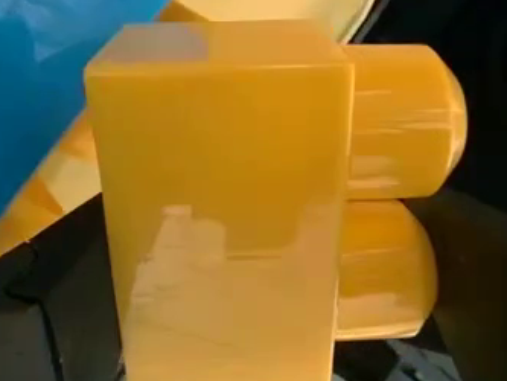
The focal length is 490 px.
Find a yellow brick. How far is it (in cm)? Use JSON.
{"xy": [221, 96], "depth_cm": 7.0}
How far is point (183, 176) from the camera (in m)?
0.074
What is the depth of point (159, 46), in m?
0.081
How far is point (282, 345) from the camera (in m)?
0.087
